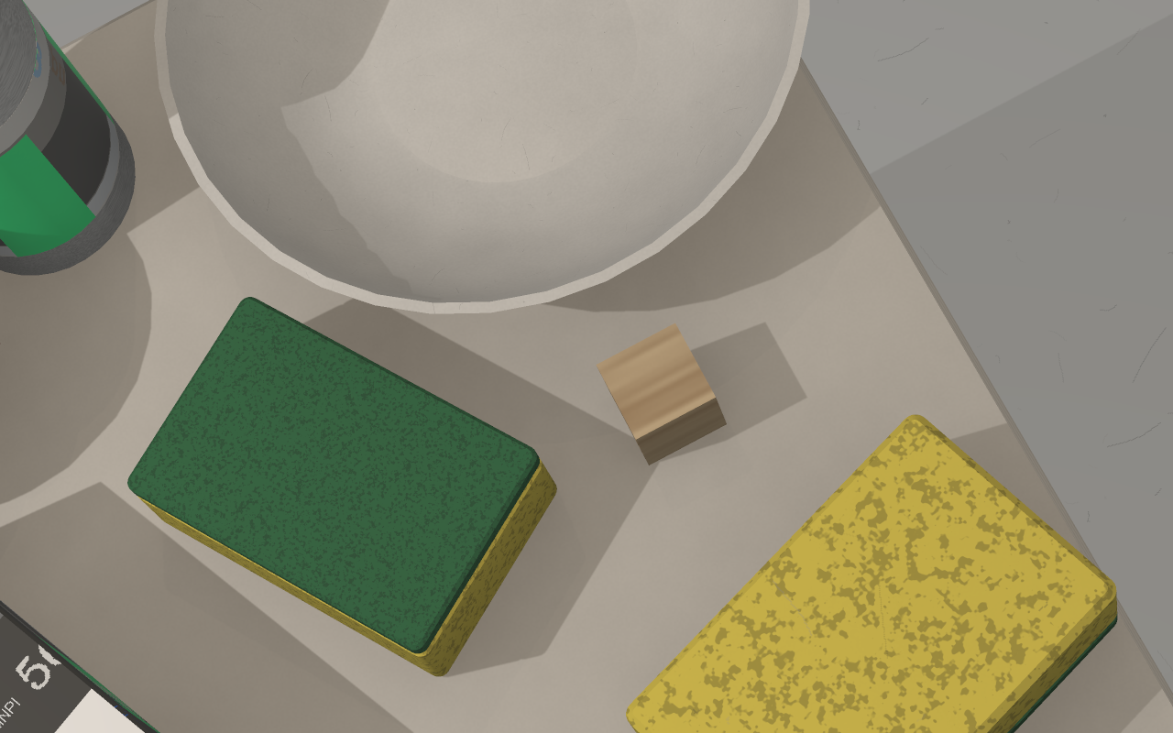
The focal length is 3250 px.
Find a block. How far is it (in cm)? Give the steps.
Position in the image: (662, 394)
Opposite edges: (635, 343), (689, 444)
Size in pixels = sqrt((689 - 635)^2 + (444 - 343)^2) = 115 px
Real size: about 3.1 cm
Distance from the camera = focal length * real size / size in pixels = 3250 * 3.1 / 115 = 87.6 cm
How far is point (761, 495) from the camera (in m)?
0.837
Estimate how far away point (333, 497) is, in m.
0.821
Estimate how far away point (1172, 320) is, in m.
1.540
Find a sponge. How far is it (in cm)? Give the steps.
Position in the image: (345, 485)
Opposite edges: (183, 390), (506, 575)
Size in pixels = sqrt((506 - 183)^2 + (575 - 390)^2) = 372 px
Real size: about 9.6 cm
Distance from the camera = focal length * real size / size in pixels = 3250 * 9.6 / 372 = 83.9 cm
